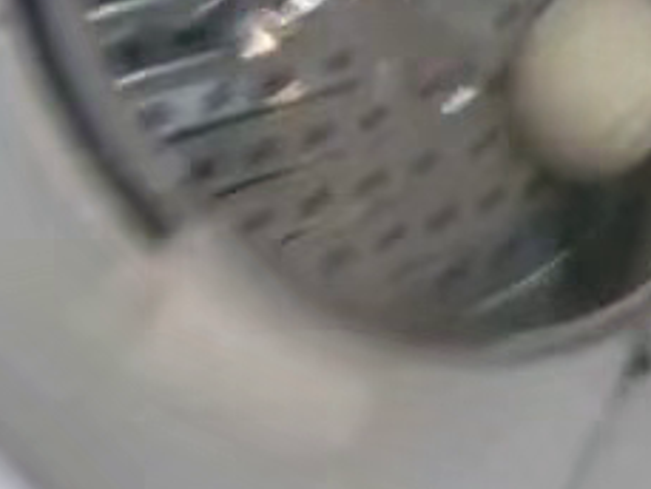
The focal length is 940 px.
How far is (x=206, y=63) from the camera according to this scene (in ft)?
1.09

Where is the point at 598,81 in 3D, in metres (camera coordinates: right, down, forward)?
(0.105, -0.062, 0.365)

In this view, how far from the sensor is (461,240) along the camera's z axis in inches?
14.81

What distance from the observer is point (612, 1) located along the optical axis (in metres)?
0.37

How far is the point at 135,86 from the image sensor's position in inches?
12.61

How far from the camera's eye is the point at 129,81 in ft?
1.04

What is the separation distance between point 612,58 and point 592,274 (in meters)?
0.08

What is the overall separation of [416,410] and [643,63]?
25.3 cm

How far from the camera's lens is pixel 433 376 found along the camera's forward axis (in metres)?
0.55

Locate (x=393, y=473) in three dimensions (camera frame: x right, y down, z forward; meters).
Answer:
(0.040, 0.133, 0.535)

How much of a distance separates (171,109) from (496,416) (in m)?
0.32

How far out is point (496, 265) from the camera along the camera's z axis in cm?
38.0

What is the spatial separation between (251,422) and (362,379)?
0.227 feet

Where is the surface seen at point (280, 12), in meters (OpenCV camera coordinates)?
(-0.016, -0.083, 0.345)

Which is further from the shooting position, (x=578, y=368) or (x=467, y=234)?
(x=578, y=368)

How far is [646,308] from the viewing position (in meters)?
0.33

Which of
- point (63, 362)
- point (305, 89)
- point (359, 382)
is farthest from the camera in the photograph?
point (359, 382)

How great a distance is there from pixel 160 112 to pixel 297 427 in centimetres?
23.8

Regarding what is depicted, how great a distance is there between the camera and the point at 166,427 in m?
0.48

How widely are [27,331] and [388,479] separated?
0.22m

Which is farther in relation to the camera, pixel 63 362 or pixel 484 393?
pixel 484 393

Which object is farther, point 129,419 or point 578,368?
point 578,368

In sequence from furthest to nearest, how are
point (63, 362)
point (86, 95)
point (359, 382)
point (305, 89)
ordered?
point (359, 382) → point (63, 362) → point (305, 89) → point (86, 95)
